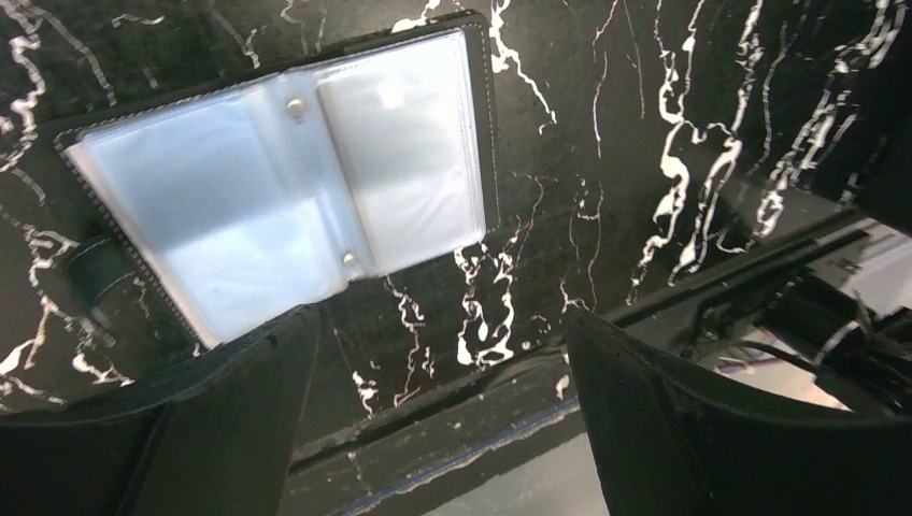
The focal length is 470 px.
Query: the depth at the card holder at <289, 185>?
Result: 18.0 cm
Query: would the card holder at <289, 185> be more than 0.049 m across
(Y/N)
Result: Y
